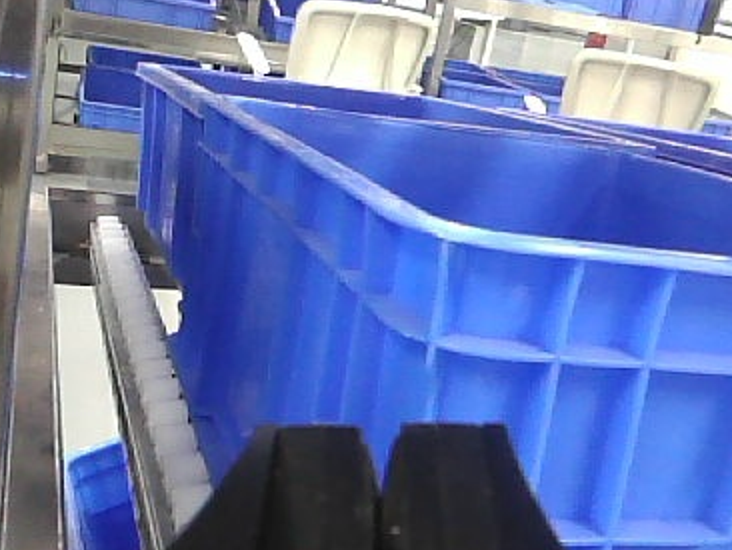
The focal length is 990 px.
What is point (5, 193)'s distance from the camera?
233 mm

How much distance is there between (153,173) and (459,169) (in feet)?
0.70

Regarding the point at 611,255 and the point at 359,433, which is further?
the point at 611,255

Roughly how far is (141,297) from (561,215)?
12.18 inches

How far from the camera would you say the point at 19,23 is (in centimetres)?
20.9

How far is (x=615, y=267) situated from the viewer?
0.24 metres

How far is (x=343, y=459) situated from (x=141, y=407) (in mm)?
449

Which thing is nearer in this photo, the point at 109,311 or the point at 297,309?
the point at 297,309

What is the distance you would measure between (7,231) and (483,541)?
18.0 centimetres

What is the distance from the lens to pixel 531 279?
9.48 inches

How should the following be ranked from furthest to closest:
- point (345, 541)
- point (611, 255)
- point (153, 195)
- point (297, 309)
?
point (153, 195), point (297, 309), point (611, 255), point (345, 541)

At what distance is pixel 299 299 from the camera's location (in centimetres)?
32.8

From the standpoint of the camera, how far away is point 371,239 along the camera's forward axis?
27.3 centimetres

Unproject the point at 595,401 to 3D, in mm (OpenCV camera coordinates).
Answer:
(58, 32, 256)

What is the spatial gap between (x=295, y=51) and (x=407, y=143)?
1.76 meters

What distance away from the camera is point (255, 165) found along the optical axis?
40.7 centimetres

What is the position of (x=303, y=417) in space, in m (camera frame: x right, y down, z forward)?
(-0.020, 0.046, 0.323)

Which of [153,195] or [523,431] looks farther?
[153,195]

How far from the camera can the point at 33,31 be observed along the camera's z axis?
0.704 feet

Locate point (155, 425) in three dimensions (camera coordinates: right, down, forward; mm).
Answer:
(-106, 75, 504)

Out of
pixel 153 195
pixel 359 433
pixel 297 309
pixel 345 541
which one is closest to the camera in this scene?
pixel 345 541

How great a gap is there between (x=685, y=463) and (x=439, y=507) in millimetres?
200

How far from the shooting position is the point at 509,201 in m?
0.69
